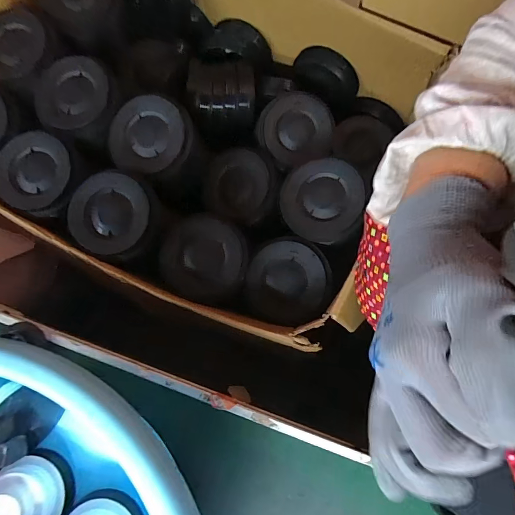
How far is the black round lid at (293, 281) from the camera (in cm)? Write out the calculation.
Opposite edges: (287, 237), (287, 326)
Physical size ≈ 12.1 cm
Apparent size = 326 - 237 = 89 px
Focal length ≈ 350 px
Depth = focal length * physical size / apparent size = 350 * 12.1 / 89 = 47.6 cm
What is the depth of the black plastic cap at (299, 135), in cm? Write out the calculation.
Opposite edges: (255, 128), (334, 128)
Physical size ≈ 12.4 cm
Apparent size = 334 - 255 = 79 px
Depth = focal length * physical size / apparent size = 350 * 12.4 / 79 = 54.9 cm
